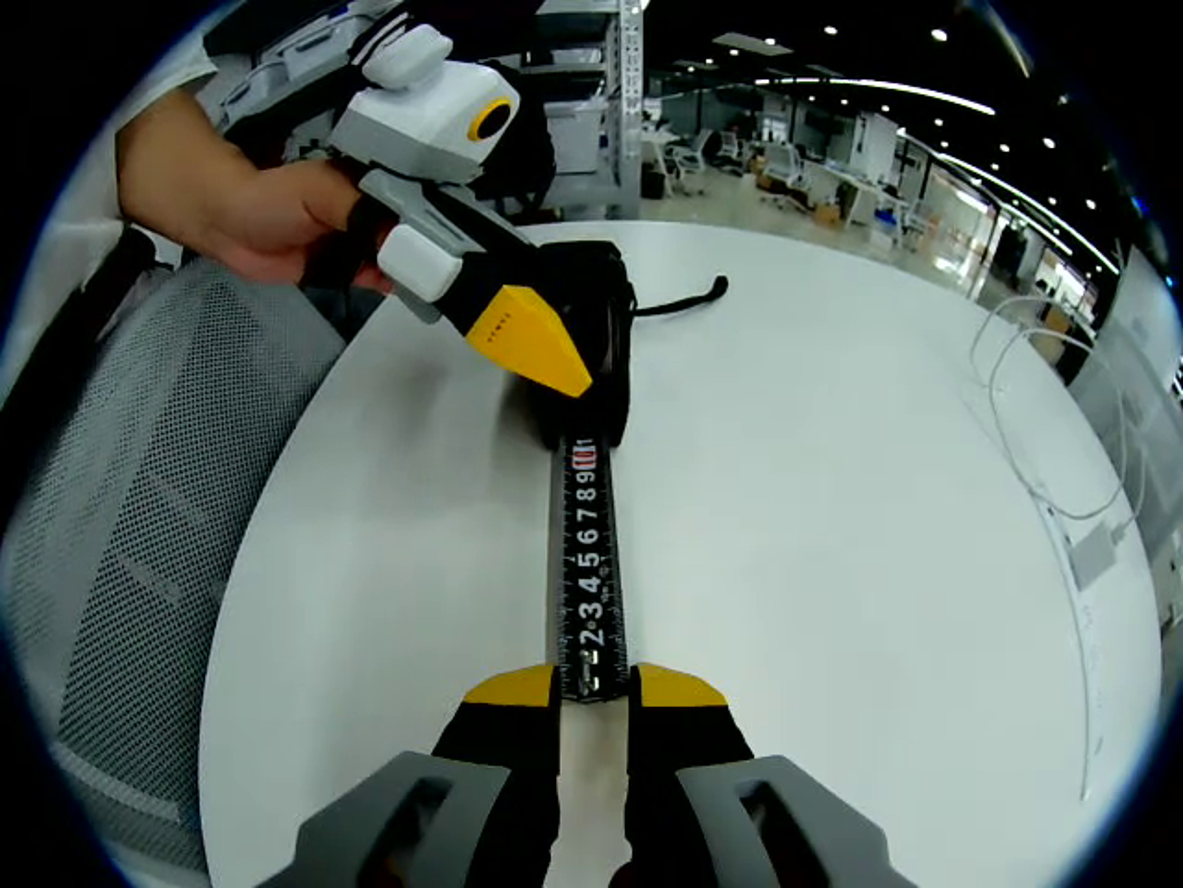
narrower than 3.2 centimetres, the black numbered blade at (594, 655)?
yep
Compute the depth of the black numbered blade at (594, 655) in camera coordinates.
4.4 inches
